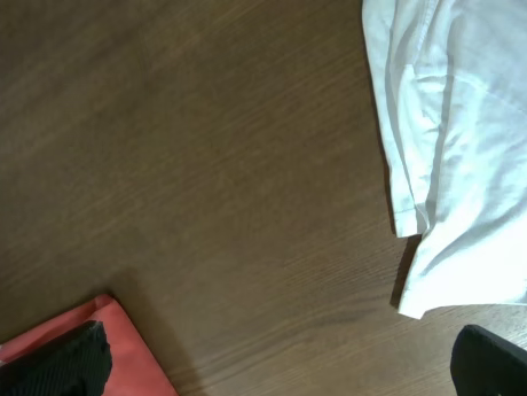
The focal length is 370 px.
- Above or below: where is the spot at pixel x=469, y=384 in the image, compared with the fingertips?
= below
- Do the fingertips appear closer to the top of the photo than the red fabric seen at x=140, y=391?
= yes
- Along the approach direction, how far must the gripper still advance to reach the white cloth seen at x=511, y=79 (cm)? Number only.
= 22.8
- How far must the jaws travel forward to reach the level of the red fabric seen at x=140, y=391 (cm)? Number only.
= 17.8
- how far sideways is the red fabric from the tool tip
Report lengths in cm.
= 13.8 to the left
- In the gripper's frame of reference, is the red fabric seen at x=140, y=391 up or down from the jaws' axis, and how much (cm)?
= 24.2 down
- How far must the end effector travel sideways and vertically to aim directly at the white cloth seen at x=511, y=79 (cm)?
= 17.6 to the right; 4.1 up
